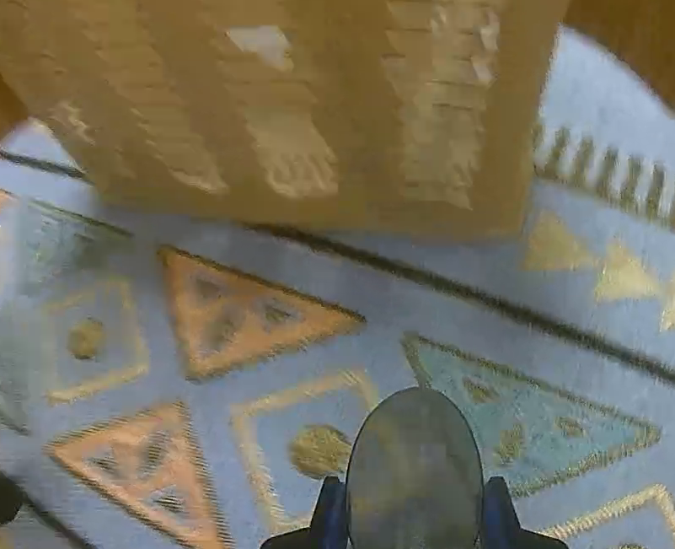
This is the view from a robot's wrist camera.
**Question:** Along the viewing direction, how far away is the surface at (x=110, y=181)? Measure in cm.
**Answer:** 20.6 cm

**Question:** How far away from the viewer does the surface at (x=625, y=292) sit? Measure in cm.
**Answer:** 16.3 cm

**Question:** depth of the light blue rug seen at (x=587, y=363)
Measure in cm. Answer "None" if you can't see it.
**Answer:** 15.3 cm

